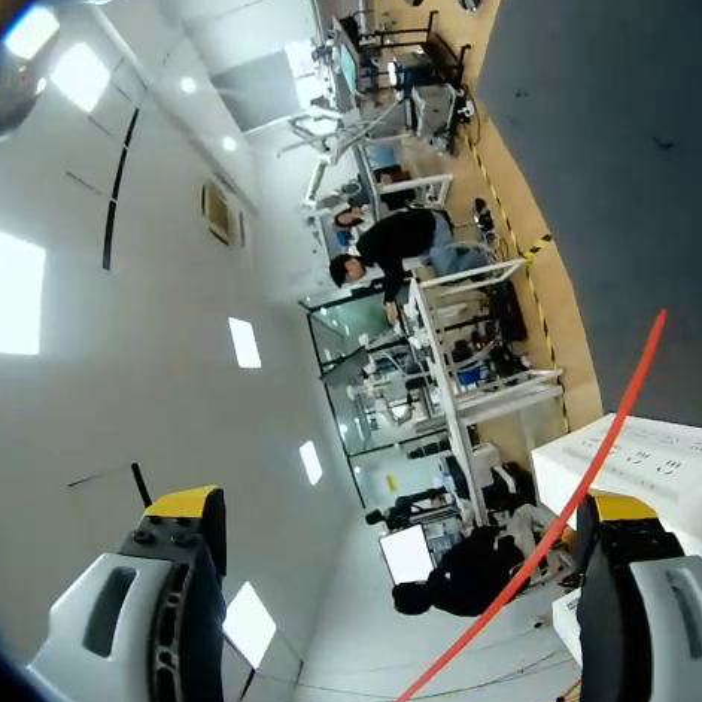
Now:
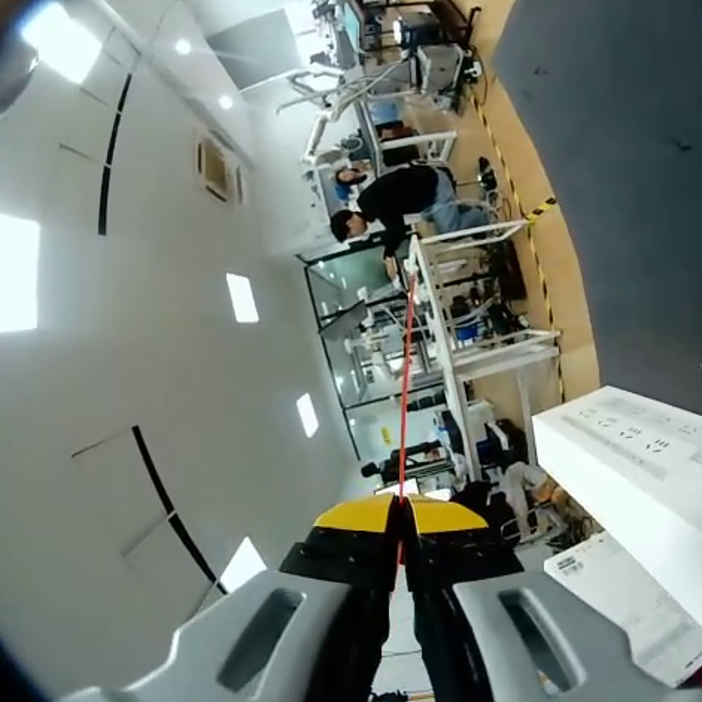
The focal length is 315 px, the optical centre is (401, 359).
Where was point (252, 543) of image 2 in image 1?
[254, 589]
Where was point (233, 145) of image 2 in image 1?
[236, 189]
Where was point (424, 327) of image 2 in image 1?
[426, 372]
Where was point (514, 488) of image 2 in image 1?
[523, 530]
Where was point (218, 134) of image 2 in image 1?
[221, 177]
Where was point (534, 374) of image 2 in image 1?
[538, 415]
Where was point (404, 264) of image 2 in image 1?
[404, 309]
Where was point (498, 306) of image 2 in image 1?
[500, 348]
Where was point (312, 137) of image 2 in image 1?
[312, 182]
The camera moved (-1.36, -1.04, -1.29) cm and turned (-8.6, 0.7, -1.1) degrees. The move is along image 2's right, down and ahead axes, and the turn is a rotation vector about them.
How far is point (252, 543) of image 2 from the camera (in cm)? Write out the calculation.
Match in image 1: (254, 589)
Lens distortion: too large to triangulate
Depth ≈ 227.6 cm
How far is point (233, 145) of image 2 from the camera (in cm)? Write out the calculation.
Match in image 1: (236, 189)
Lens distortion: too large to triangulate
Depth ≈ 321.4 cm
